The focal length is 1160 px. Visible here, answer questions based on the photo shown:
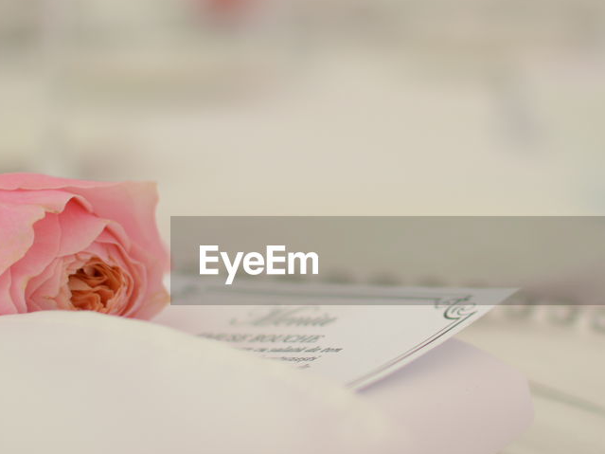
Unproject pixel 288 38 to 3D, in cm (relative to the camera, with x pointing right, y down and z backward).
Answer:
(-2, -23, -140)

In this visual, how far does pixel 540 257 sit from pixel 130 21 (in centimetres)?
106

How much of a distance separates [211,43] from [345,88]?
357 millimetres

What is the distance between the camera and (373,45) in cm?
138

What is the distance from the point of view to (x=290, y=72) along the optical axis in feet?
3.58

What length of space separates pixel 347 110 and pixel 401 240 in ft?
1.59

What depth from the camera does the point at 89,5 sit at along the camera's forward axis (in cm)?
146

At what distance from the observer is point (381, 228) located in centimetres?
46

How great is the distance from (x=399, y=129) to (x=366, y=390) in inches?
24.2

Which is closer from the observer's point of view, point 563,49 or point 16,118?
point 16,118

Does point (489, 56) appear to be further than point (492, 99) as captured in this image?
Yes

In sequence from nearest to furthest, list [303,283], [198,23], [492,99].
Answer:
[303,283], [492,99], [198,23]

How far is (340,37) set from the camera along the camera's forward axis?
149cm

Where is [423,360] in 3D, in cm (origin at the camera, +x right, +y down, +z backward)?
(2, 3, -23)

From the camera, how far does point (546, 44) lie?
126cm

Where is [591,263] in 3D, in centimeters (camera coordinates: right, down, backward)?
(10, 1, -41)

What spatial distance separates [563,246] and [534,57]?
0.74 metres

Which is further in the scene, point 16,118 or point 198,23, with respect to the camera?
point 198,23

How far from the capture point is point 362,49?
4.40 feet

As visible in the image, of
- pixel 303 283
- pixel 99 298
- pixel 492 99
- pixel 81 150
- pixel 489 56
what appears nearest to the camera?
pixel 99 298

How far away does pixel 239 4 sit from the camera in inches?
55.1

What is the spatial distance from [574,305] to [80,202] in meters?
0.14

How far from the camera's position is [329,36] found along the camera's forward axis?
1.51 m
